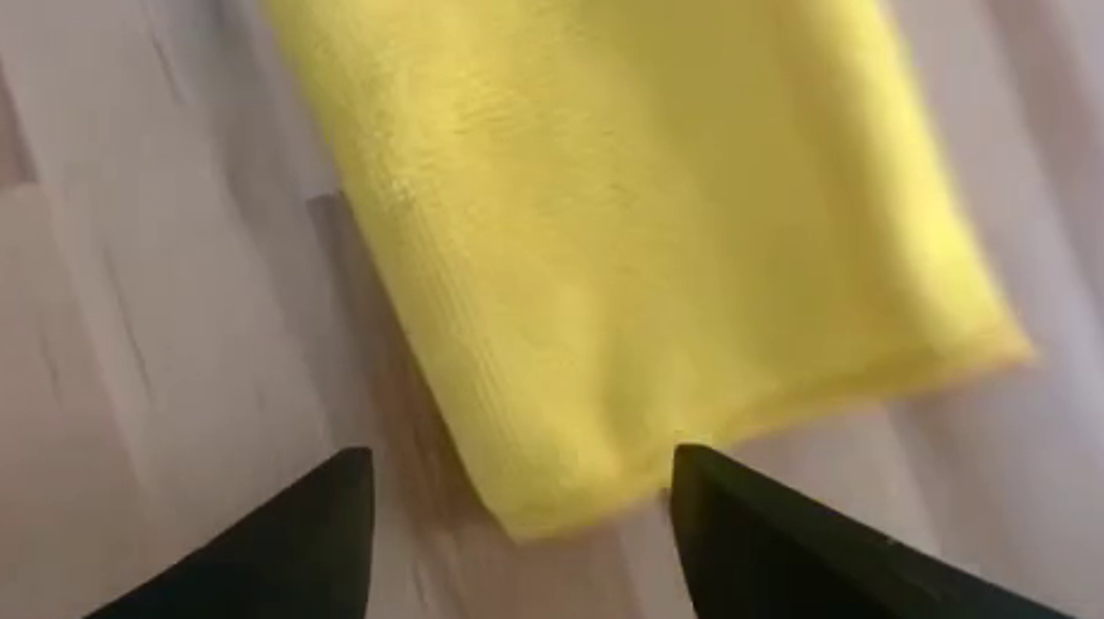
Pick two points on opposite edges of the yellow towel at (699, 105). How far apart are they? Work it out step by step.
True size ≈ 9.6 cm
Edges: (369, 241), (889, 28)
Size in pixels = √((889 − 369)² + (241 − 28)²) = 562 px
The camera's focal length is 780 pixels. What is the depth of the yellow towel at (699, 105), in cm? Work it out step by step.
Distance = focal length × true size ÷ size in pixels = 780 × 9.6 ÷ 562 = 13.3 cm
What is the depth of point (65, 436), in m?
0.137
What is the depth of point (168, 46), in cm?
14.1
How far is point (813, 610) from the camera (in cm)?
7.2
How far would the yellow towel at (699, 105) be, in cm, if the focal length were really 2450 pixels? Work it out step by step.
Distance = focal length × true size ÷ size in pixels = 2450 × 9.6 ÷ 562 = 41.9 cm
